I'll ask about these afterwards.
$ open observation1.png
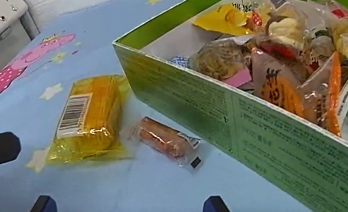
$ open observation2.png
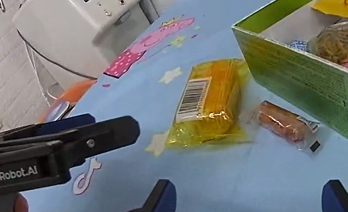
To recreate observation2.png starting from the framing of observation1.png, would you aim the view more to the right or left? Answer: left
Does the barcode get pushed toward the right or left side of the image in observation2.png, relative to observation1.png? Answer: right
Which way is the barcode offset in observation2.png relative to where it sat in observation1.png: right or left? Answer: right
